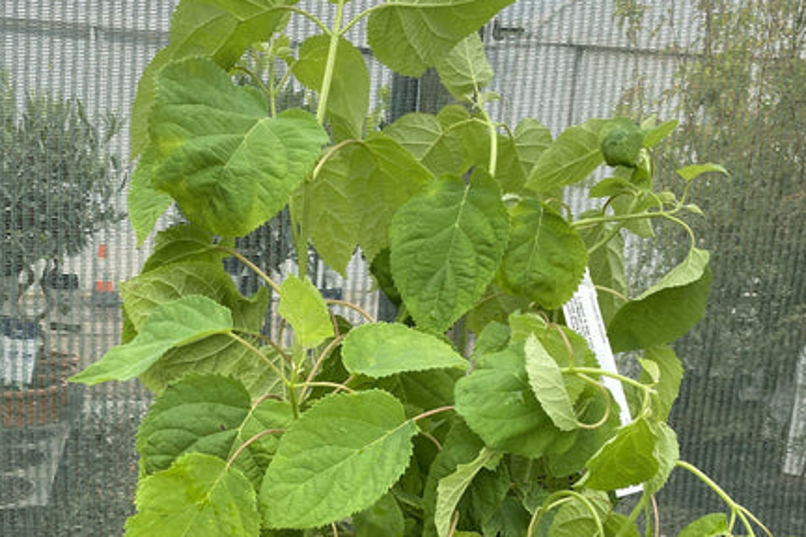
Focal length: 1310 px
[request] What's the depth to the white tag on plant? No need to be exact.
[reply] Roughly 1.5 meters
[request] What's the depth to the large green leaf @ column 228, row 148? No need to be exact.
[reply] Roughly 1.2 meters
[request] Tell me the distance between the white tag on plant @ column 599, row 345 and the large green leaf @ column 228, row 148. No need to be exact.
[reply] Roughly 0.5 meters
